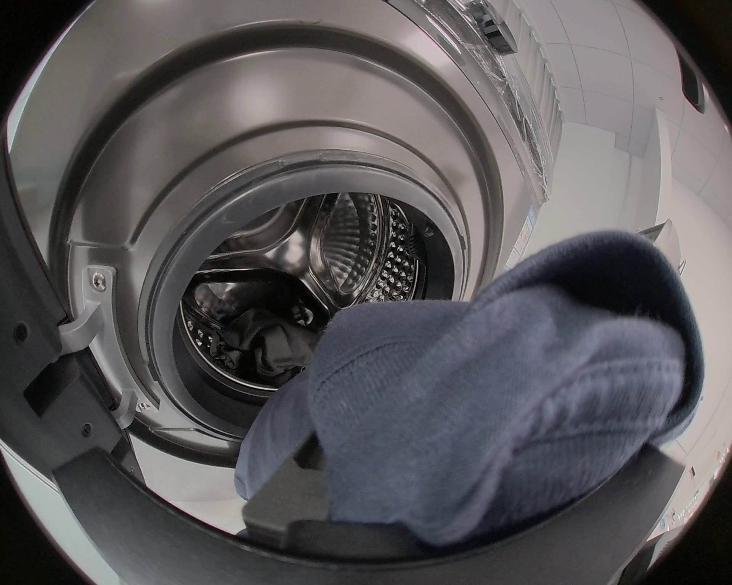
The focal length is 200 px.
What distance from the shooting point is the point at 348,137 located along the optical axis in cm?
9.3

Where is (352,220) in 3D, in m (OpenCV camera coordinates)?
(-0.031, -0.169, 0.455)

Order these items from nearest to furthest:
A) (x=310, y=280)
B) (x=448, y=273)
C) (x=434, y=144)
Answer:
(x=434, y=144) < (x=448, y=273) < (x=310, y=280)

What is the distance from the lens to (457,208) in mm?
160

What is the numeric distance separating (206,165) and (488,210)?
0.237 meters

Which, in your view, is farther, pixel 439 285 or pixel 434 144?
pixel 439 285

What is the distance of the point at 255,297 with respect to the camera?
410mm

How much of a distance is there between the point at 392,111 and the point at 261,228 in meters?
0.315

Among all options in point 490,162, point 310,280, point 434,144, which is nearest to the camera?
point 434,144

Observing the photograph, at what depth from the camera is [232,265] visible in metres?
0.339

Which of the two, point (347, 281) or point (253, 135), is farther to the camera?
point (347, 281)

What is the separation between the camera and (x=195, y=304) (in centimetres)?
34.2

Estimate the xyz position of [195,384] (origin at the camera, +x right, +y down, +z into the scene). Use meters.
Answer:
(-0.155, 0.085, 0.134)

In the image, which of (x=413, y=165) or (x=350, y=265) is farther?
(x=350, y=265)

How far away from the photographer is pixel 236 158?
0.072m

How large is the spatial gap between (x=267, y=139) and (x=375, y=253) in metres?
0.455

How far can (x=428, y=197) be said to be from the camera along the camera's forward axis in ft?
0.437

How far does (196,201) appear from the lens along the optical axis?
0.070 metres

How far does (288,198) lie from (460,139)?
138 mm

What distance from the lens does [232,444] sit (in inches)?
6.64

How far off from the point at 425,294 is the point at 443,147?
0.624ft

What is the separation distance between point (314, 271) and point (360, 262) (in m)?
0.141

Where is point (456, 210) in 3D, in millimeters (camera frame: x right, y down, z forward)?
(82, -73, 161)
